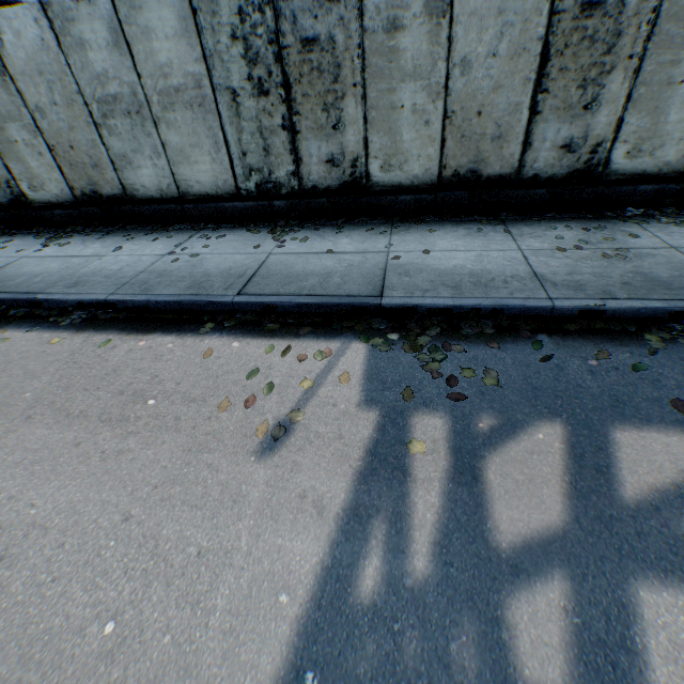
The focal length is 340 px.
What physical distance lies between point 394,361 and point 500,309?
1391mm

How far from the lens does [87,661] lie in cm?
177

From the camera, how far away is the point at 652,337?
340 cm

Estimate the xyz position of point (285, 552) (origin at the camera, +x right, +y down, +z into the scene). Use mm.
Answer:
(-346, 1294, 2107)

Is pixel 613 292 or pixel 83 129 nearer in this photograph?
pixel 613 292

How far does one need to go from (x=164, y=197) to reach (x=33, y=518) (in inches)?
243

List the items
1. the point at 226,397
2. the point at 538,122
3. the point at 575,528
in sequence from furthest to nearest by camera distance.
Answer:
the point at 538,122 → the point at 226,397 → the point at 575,528

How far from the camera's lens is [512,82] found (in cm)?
489

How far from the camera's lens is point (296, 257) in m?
5.27

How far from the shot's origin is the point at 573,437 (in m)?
2.58

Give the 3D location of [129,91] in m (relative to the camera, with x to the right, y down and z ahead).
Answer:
(-3.57, -4.22, 5.76)

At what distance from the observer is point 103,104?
595 cm

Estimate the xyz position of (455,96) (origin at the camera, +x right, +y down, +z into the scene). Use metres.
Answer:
(1.69, -3.65, 5.09)

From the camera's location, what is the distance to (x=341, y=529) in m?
2.19

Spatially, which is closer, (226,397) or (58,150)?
(226,397)

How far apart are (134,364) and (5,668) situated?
2508mm

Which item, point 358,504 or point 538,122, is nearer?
point 358,504

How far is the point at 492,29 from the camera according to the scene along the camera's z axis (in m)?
4.59

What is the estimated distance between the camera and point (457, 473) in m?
2.42

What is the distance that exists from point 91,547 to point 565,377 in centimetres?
387

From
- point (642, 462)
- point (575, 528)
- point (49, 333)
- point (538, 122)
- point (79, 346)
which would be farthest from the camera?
point (538, 122)

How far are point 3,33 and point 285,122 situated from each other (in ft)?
15.7

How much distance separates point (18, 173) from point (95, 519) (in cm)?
822
